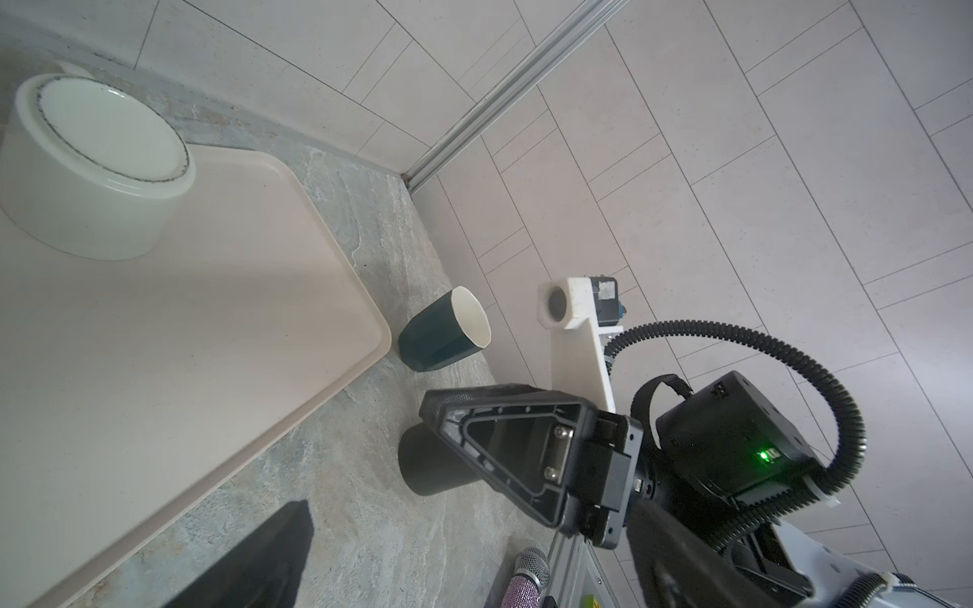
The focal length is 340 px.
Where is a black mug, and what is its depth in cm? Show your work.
Pixel: (447, 332)
Edge pixels: (403, 360), (483, 309)
Span in pixels = √((483 - 403)² + (360 - 309)²) = 95 px
True span ≈ 12.7 cm
Distance = focal length × true span / span in pixels = 340 × 12.7 / 95 = 45.5 cm
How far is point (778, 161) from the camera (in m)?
0.508
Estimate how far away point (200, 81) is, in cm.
39.2
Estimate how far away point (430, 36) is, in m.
0.483
